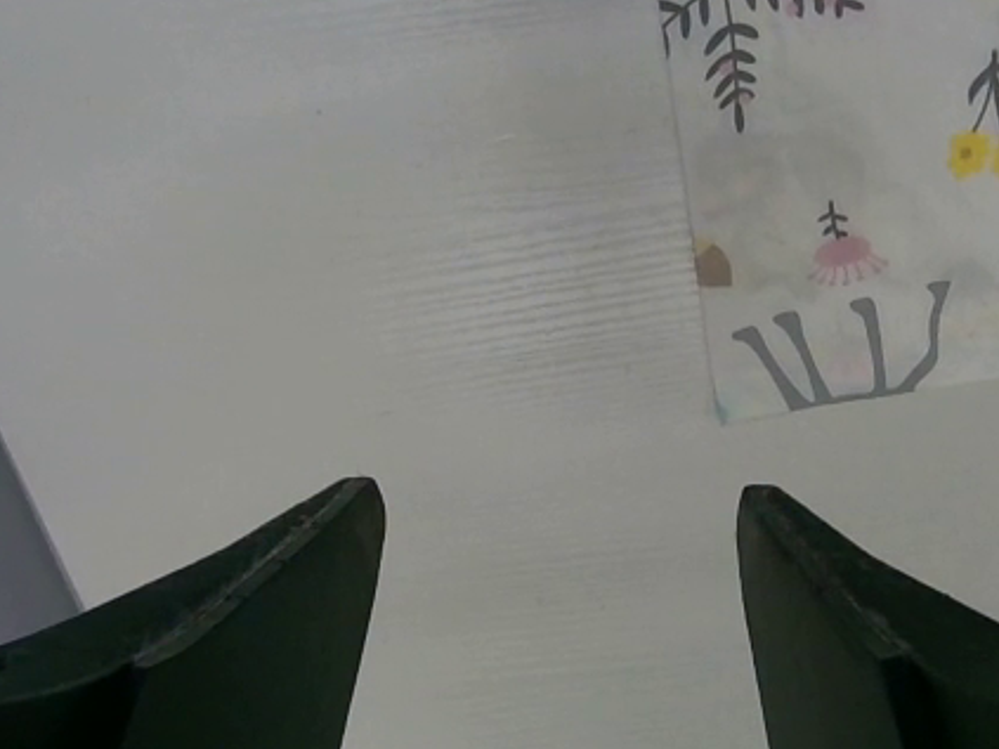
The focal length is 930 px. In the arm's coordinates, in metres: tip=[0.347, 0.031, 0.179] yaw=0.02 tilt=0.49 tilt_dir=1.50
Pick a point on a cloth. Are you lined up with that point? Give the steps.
Cloth: pixel (910, 168)
Spot straight below the gripper: (553, 253)
Error right in the image ≈ 0.112 m
Error up in the image ≈ 0.029 m
Image right, in the arm's axes = (cos(yaw), sin(yaw)) = (cos(0.02), sin(0.02)) = (1.000, 0.020)
Image up, in the arm's axes = (-sin(yaw), cos(yaw)) = (-0.020, 1.000)
Move = error right · image right + error up · image up = 0.112 · (1.000, 0.020) + 0.029 · (-0.020, 1.000) = (0.111, 0.031) m
Target = tip + move = (0.347, 0.031) + (0.111, 0.031) = (0.458, 0.062) m
Length of the move = √(0.111² + 0.031²) = 0.115 m
Lined up (within 0.02 m)? 0.115 ≥ 0.02, so no
